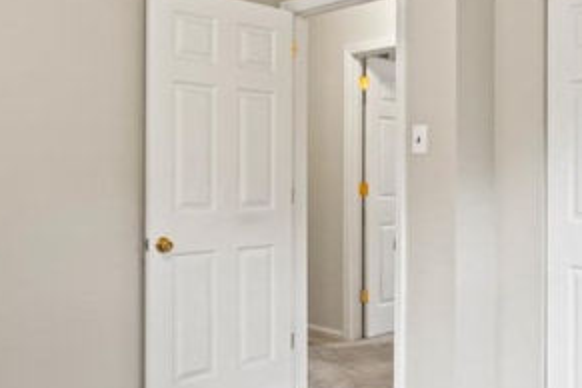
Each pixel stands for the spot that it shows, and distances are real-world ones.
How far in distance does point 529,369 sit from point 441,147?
3.39 feet

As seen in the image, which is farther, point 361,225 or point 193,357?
point 361,225

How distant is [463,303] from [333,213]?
88.5 inches

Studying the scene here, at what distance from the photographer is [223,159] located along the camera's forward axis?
3.37 m

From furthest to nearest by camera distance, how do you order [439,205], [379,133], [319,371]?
[379,133] > [319,371] > [439,205]

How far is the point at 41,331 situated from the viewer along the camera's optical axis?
2.99m

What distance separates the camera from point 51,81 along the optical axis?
3007 millimetres

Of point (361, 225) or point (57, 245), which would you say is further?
point (361, 225)

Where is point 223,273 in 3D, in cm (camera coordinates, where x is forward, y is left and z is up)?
(338, 30, -37)

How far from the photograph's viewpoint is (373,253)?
16.2 feet

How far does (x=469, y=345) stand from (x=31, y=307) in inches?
69.8

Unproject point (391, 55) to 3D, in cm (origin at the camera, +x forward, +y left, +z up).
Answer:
(486, -72, 99)

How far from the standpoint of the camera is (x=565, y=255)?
2736 mm

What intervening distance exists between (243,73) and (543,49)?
4.71 ft

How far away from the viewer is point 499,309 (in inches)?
117

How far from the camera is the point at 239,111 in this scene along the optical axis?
341cm

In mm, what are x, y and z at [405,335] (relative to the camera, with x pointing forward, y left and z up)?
(2998, -506, -622)

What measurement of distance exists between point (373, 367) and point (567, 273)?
70.8 inches

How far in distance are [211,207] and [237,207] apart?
0.14m

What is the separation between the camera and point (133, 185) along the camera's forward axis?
323 cm

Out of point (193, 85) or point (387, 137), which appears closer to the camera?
point (193, 85)

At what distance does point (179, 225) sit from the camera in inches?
127

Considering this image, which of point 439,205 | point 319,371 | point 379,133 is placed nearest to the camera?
point 439,205
